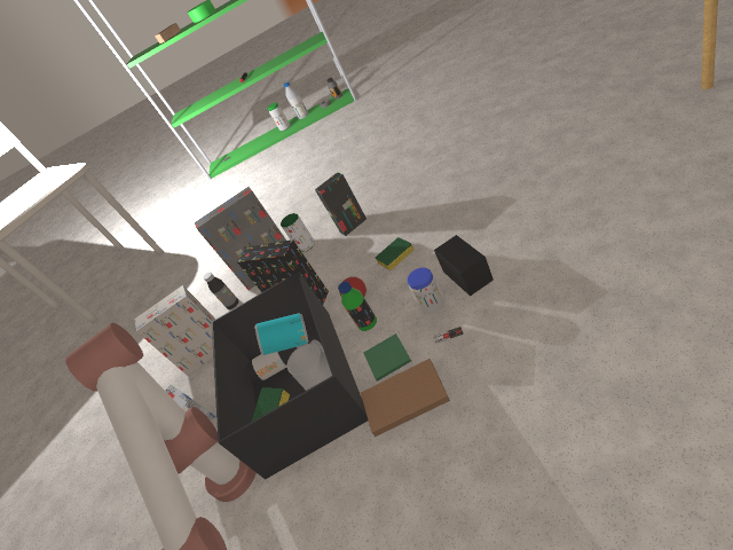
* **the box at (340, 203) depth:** 58.4 inches
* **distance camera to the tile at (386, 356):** 43.3 inches
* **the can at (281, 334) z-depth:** 41.6 inches
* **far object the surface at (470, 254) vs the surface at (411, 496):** the surface at (470, 254)
